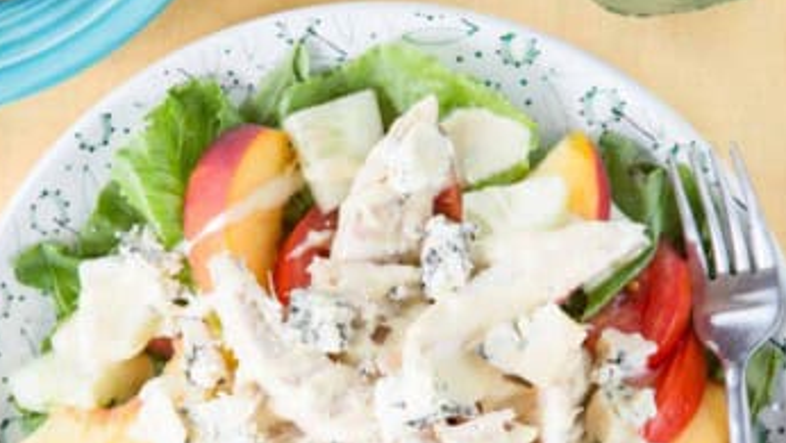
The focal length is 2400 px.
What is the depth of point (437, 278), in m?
0.64
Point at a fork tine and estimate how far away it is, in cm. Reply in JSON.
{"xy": [709, 214], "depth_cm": 66.9}
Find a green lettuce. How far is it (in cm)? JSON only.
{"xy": [385, 80], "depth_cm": 67.4}
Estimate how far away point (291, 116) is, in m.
0.66
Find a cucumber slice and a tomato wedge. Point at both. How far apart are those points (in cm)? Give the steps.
Cucumber slice: pixel (76, 382), depth ≈ 66.9 cm
Tomato wedge: pixel (653, 305), depth ≈ 67.6 cm
Offset in the image plane ≈ 16.3 cm
Depth offset = 67.6 − 66.9 = 0.7 cm
Total distance = √(offset in the image plane² + depth offset²) = √(16.3² + 0.7²) = 16.3 cm
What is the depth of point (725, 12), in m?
0.71
